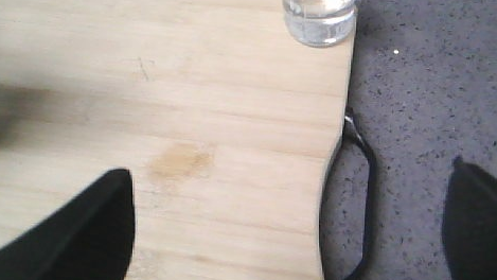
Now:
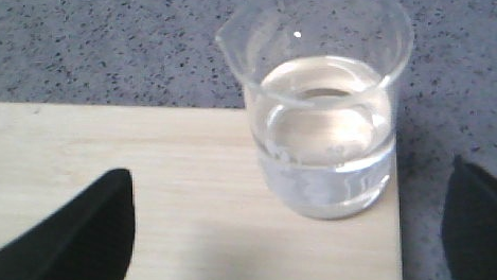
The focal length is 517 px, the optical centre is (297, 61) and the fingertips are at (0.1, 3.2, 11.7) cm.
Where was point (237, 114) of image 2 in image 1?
out of view
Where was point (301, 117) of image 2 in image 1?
out of view
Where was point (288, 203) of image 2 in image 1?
[297, 39]
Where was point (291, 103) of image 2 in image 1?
out of view
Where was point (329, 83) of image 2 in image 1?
out of view
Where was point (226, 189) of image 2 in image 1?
[266, 31]
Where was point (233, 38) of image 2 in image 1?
out of view
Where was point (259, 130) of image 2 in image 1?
out of view
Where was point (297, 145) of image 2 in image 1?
[304, 8]
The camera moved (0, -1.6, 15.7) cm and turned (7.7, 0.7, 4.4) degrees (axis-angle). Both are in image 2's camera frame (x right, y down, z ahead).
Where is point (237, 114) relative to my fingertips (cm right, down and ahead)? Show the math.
Match in image 1: out of view, so can't triangulate
Depth ≈ 19.5 cm
Right of the camera = (x − centre x) × depth ÷ focal length = (237 − 297) × 19.5 ÷ 517 = -2.3 cm
Down from the camera = (y − centre y) × depth ÷ focal length = (114 − 61) × 19.5 ÷ 517 = 2.0 cm
From the fingertips = (right, down, depth) − fingertips = (-2.3, 2.0, 19.5) − (0.1, 3.2, 11.7) = (-2.4, -1.2, 7.8) cm
Between the fingers? no
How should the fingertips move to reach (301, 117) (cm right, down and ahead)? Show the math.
Match in image 1: out of view, so can't triangulate
Depth ≈ 13.1 cm
Right of the camera = (x − centre x) × depth ÷ focal length = (301 − 297) × 13.1 ÷ 517 = 0.1 cm
Down from the camera = (y − centre y) × depth ÷ focal length = (117 − 61) × 13.1 ÷ 517 = 1.4 cm
From the fingertips = (right, down, depth) − fingertips = (0.1, 1.4, 13.1) − (0.1, 3.2, 11.7) = (0.0, -1.8, 1.4) cm
Between the fingers? no
